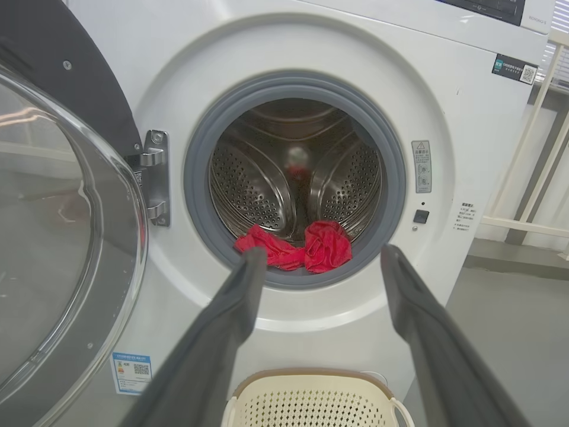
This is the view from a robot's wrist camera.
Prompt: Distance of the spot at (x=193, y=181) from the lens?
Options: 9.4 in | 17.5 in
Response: 17.5 in

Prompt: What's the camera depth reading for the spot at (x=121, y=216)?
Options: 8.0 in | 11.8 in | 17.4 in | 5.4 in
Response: 11.8 in

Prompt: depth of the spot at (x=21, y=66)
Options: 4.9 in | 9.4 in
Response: 9.4 in

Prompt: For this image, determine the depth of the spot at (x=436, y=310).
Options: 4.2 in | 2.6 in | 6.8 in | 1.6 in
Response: 2.6 in

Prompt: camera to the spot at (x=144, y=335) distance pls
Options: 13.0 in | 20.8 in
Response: 20.8 in

